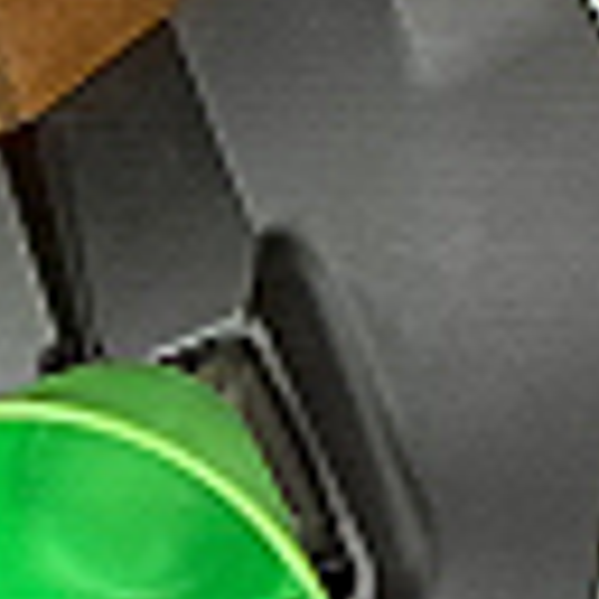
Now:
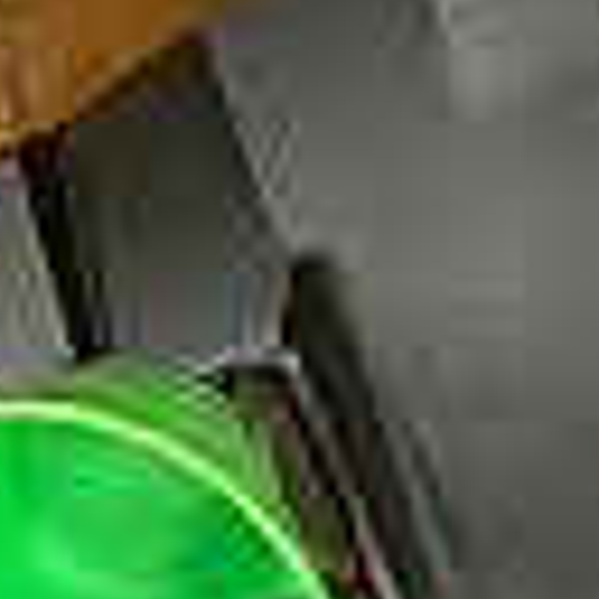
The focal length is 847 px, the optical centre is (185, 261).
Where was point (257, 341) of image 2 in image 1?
[232, 314]
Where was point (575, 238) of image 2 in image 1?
[523, 206]
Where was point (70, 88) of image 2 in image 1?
[49, 79]
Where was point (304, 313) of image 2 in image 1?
[271, 286]
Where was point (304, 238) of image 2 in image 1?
[271, 216]
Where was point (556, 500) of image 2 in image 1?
[511, 455]
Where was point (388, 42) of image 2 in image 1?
[345, 24]
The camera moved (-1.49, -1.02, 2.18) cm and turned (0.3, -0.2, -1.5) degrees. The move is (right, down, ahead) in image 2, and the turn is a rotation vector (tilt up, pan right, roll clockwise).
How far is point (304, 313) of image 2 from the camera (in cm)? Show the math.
In image 1: (271, 286)
Lens distortion: small
Corrected for the turn = (271, 286) rotated by (-0.3, 0.2, 1.5) degrees = (273, 293)
Shift in x = 273 − 304 = -31 px
Pixels from centre = 273 − 185 = 88 px
Depth = (focal length × move right − pixels from centre × move ahead) / shift = (847 × (-1.49) − 88 × 2.18) / (-31) = (-1262.03 − 191.84) / (-31) = -1453.87 / (-31) = 46.9 cm
